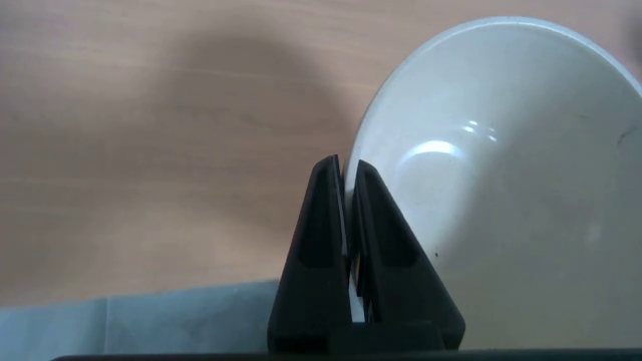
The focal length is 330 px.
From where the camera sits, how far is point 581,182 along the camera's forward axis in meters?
0.16

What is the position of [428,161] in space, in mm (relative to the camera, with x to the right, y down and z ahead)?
(58, -12, 176)

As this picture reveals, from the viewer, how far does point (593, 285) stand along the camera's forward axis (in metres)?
0.15

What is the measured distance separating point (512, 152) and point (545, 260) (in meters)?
0.06

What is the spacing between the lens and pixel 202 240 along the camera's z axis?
21.1cm

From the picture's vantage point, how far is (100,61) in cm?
22.0

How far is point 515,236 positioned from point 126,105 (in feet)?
0.83

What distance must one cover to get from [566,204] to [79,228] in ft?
0.89

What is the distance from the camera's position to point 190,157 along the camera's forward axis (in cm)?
22.3

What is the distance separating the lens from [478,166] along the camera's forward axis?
0.592 feet

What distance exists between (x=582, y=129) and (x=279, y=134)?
183 mm

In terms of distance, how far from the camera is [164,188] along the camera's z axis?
212mm

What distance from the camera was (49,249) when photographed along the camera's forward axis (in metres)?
0.18

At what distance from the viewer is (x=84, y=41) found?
0.723 ft

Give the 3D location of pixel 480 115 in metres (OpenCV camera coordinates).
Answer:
(0.082, -0.035, 0.168)

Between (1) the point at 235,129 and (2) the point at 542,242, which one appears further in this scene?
(1) the point at 235,129

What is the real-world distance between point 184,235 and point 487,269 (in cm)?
18.1

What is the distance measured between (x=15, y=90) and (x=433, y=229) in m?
0.26

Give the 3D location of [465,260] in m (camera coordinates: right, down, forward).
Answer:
(0.080, 0.042, 0.180)
